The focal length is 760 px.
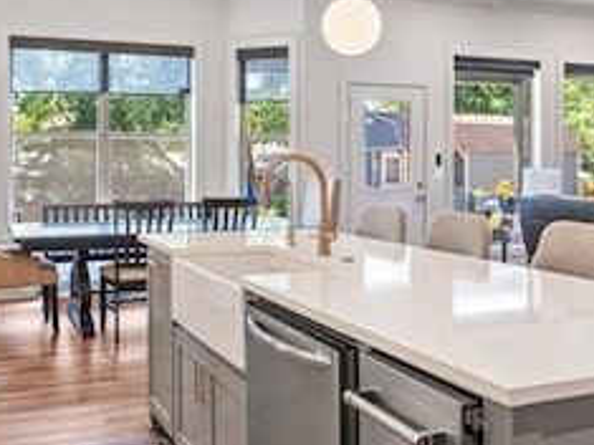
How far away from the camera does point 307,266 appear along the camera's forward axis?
2609mm

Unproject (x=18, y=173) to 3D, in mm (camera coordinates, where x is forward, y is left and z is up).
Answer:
(6278, 2346, 424)

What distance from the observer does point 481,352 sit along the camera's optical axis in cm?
140

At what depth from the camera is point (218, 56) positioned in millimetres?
6836

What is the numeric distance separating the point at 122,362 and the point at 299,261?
223cm

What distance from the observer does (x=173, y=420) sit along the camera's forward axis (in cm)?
312

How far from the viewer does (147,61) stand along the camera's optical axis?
6.65m

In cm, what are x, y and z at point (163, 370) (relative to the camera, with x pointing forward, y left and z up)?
(328, 58, -62)

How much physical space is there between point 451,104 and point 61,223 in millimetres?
3777

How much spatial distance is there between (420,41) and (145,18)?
2.56m

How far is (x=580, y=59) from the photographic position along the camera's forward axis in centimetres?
783

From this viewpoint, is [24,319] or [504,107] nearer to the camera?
[24,319]

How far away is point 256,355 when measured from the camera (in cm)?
213

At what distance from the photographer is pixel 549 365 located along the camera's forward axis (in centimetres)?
132

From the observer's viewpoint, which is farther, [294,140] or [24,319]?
[294,140]

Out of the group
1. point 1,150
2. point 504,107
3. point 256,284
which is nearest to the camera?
point 256,284

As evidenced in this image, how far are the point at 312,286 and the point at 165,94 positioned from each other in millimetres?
5030

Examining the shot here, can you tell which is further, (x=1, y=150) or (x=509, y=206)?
(x=509, y=206)

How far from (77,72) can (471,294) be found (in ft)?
17.2

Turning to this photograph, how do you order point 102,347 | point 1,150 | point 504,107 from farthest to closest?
point 504,107, point 1,150, point 102,347

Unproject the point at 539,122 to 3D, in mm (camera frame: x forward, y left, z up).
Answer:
(7685, -2442, 1027)

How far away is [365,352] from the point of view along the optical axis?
163 cm

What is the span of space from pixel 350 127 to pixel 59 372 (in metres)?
3.51
